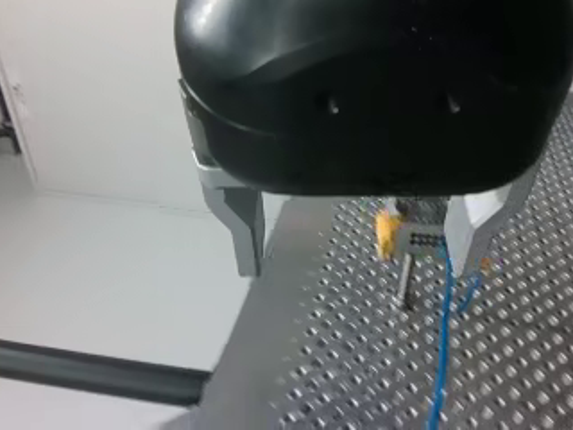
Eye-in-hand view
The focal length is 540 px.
* **the spot at (154, 335) ↔ the spot at (88, 411) distance (meters):** 0.23
* **depth to the spot at (154, 335) (meters):** 1.36
* **farther item, the spot at (97, 344) vs the spot at (162, 176):** spot at (162, 176)
* **nearest to cam (the spot at (188, 291)|the spot at (276, 230)):** spot at (276, 230)
* **less depth (the spot at (88, 411) vs the spot at (86, 178)):** spot at (88, 411)
* **measured distance the spot at (162, 176) to the spot at (86, 178) (meters):** 0.25
